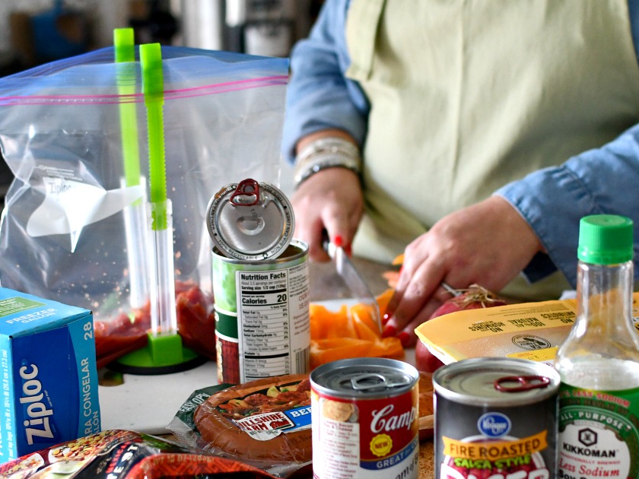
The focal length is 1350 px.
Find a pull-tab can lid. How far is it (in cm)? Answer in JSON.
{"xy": [250, 220], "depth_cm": 109.3}
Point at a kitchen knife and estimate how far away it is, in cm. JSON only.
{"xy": [354, 282], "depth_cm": 137.2}
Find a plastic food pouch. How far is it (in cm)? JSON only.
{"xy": [110, 175], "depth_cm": 118.5}
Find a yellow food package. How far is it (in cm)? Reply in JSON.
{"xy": [550, 331], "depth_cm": 104.3}
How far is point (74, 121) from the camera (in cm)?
117.1
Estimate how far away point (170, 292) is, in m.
1.218
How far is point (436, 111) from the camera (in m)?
1.493
